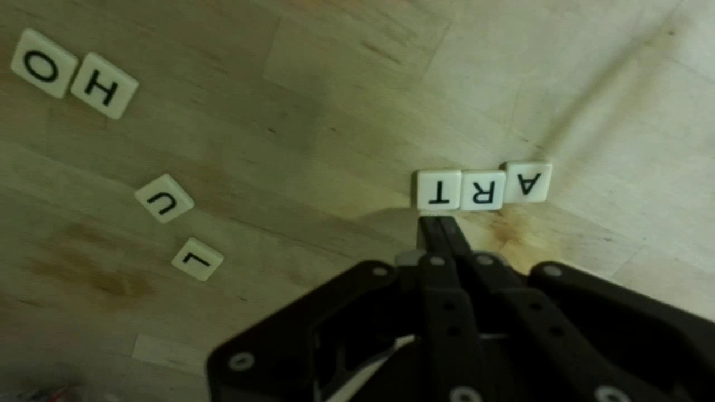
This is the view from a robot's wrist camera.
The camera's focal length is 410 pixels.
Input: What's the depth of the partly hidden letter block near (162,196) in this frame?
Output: 7.1 inches
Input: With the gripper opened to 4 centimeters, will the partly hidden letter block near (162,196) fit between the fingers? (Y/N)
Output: Y
